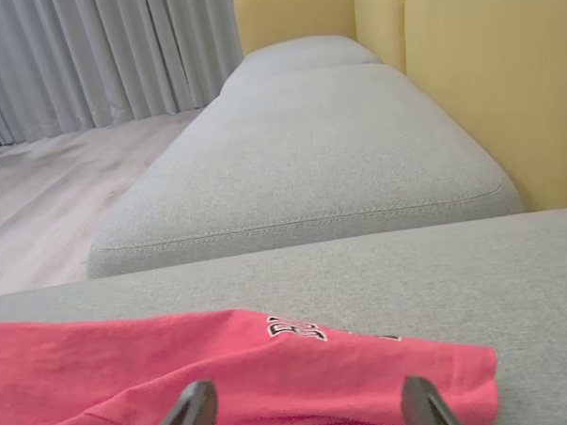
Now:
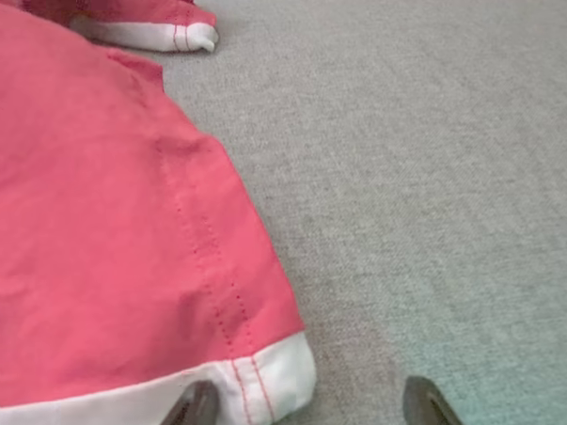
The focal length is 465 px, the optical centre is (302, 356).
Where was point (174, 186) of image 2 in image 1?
hidden
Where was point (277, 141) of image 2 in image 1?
hidden
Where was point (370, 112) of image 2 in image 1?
[548, 344]
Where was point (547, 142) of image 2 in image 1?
out of view
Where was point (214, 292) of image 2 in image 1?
out of view
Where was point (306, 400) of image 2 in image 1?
out of view
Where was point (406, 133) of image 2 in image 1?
out of view
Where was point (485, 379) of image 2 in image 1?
out of view
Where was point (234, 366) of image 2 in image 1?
out of view
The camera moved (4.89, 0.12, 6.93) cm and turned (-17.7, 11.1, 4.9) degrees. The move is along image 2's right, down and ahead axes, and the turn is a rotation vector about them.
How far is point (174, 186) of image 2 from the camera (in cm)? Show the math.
In image 1: hidden, so can't triangulate
Estimated depth: about 12.1 cm
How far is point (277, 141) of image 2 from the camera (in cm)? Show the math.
In image 1: hidden, so can't triangulate
Estimated depth: about 16.1 cm
